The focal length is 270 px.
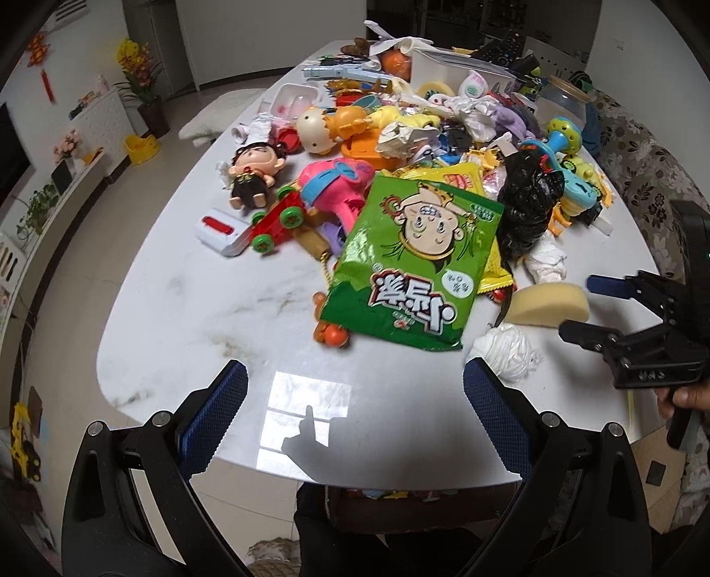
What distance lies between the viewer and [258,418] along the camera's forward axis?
178mm

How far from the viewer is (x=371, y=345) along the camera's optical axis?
0.208 meters

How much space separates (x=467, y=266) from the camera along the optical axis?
0.664 ft

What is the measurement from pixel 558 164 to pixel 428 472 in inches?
15.98

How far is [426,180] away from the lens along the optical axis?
21.5cm

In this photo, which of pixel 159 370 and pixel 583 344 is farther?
pixel 159 370

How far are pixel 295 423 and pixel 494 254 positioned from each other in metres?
0.207

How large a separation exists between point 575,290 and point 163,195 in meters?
2.065

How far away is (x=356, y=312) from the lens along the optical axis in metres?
0.194

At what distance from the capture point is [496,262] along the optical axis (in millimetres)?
210

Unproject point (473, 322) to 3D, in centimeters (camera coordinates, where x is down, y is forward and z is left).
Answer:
(2.8, 21.6, -9.8)

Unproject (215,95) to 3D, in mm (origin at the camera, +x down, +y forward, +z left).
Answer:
(-2433, 2449, 1779)

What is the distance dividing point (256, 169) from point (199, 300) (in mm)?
147

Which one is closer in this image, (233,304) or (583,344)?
(583,344)

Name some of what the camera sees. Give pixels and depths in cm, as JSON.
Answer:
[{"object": "cluttered white table", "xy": [178, 289], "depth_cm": 23.3}, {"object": "green snack bag", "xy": [413, 262], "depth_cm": 19.9}]

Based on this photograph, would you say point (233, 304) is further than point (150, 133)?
No

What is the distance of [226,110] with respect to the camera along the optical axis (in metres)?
1.004

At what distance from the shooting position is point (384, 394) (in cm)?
18.9
